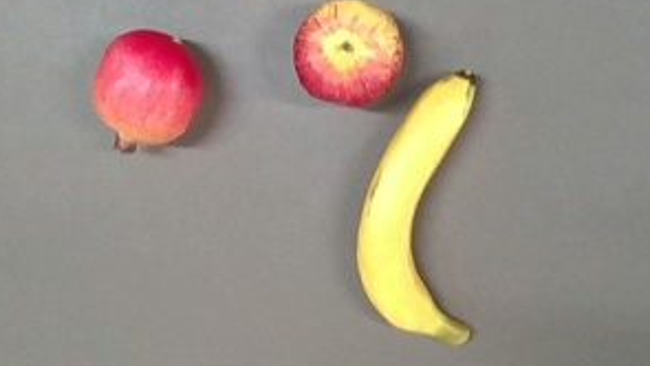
The apple at (349, 51): how wide? No need to be exact. Tell me briefly.

0.07 m, roughly.

Taking depth into account, what's the distance between the apple at (349, 51) and the banana at (424, 140)? No need to be exact. Tell me briefly.

roughly 0.08 m

How much distance separates the camera from the banana? No need to be exact. Tell me briefly.

It's roughly 0.58 m from the lens.

